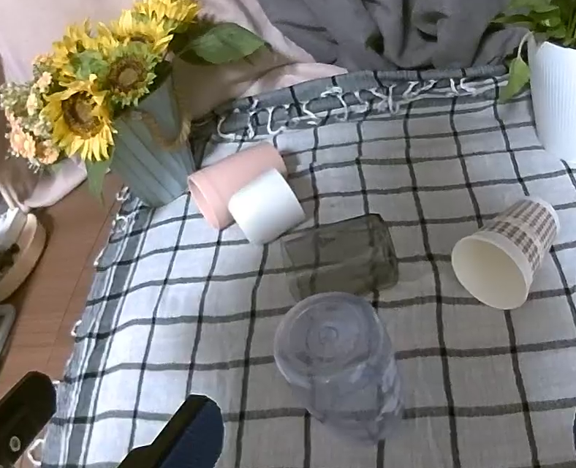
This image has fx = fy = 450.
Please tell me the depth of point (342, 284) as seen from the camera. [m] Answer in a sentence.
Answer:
Point (342, 284) lies at roughly 0.418m from the camera.
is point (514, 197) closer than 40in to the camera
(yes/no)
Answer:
Yes
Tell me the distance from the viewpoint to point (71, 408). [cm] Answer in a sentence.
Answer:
The range from the camera to point (71, 408) is 43.3cm.
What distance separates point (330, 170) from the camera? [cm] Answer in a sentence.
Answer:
The camera sees point (330, 170) at a depth of 55.7cm.
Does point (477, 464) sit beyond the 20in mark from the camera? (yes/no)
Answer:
No
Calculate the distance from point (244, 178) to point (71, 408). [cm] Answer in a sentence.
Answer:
The distance separating point (244, 178) and point (71, 408) is roughly 32.4cm.
